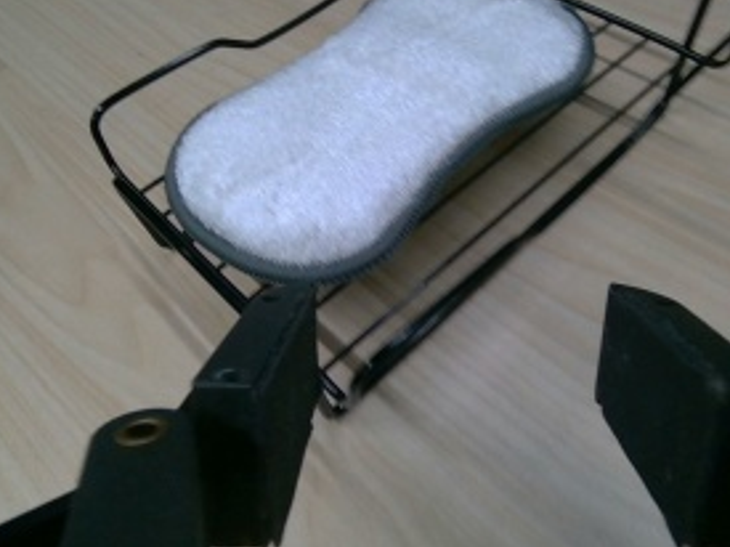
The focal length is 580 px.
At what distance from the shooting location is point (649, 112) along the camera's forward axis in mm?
247

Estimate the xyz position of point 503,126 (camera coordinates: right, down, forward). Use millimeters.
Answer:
(47, -50, 194)

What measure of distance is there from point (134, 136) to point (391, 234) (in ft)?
0.57

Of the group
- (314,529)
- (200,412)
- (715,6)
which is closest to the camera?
(200,412)

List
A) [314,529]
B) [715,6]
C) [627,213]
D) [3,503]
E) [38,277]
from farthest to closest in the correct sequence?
1. [715,6]
2. [38,277]
3. [627,213]
4. [3,503]
5. [314,529]

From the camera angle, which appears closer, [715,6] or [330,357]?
[330,357]

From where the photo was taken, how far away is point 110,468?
0.203 feet

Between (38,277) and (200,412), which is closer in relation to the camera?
(200,412)

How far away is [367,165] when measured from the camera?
0.18m

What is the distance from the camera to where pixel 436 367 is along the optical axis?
0.20 meters

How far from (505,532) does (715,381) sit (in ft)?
0.38

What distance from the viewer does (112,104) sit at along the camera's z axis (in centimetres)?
30.3

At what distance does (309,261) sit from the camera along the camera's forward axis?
170 mm

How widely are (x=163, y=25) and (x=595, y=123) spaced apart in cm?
24.8

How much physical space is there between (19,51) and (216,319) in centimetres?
23.9

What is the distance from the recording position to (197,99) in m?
0.30

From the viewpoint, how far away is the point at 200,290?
0.23 meters

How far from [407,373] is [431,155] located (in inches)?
2.88

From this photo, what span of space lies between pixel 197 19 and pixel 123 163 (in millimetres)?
113

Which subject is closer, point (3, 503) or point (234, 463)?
point (234, 463)

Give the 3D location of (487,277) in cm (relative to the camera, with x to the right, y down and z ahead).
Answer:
(4.6, 0.2, 21.2)

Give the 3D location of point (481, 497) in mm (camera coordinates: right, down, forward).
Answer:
(35, 67, 170)

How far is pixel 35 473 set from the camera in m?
0.20
